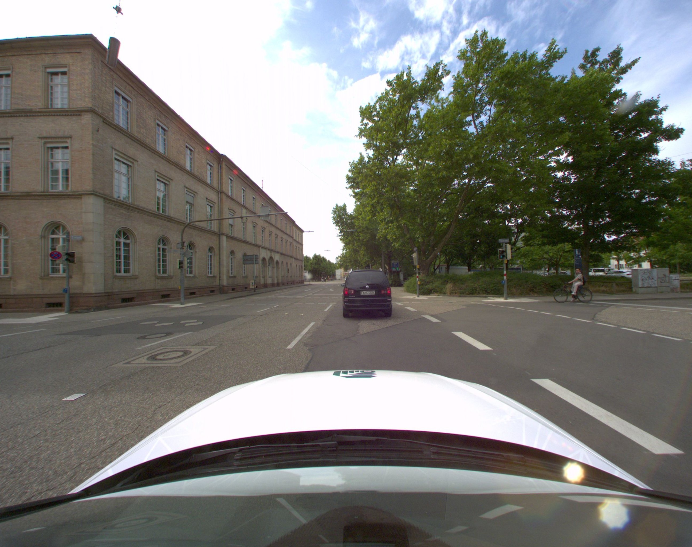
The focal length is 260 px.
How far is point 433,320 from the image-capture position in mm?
8251

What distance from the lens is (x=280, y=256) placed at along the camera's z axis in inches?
1783

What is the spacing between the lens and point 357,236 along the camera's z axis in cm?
3942

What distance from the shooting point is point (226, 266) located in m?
26.2

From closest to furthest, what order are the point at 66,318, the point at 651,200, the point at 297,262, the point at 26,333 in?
1. the point at 26,333
2. the point at 66,318
3. the point at 651,200
4. the point at 297,262

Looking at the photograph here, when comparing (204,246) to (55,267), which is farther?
(204,246)

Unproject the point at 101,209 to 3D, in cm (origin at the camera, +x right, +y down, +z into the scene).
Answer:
(-1303, -324, 1354)

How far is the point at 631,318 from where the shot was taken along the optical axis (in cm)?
783

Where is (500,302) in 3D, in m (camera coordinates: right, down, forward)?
(7.90, 1.60, 13.67)

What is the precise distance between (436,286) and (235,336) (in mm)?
15526

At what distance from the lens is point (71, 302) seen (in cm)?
1299

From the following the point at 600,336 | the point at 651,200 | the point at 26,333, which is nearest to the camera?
the point at 600,336

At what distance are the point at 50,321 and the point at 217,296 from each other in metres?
12.3

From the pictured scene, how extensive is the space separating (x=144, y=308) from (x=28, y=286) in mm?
5119

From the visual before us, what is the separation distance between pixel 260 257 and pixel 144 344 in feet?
102

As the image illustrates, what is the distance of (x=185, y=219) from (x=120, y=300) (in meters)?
8.42

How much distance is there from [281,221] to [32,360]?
4470cm

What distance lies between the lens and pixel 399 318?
8.86m

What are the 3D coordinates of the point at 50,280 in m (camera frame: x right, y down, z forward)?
(-15.23, 0.44, 13.14)

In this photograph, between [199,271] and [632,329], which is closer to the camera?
[632,329]

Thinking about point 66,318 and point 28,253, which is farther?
point 28,253

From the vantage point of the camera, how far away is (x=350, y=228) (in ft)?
136

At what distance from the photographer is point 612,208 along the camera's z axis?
17068 mm
